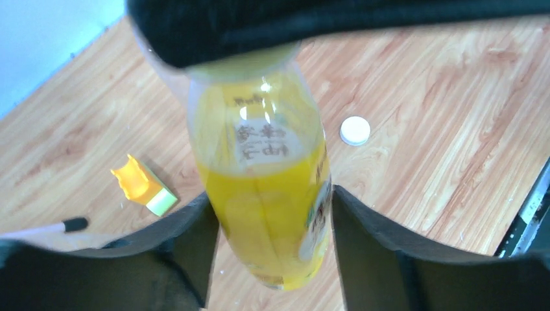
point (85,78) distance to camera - 19.1 in.
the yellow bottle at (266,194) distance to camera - 3.5 in.
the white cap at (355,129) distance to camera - 15.1 in.
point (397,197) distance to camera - 14.0 in.
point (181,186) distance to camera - 15.5 in.
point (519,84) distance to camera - 15.5 in.
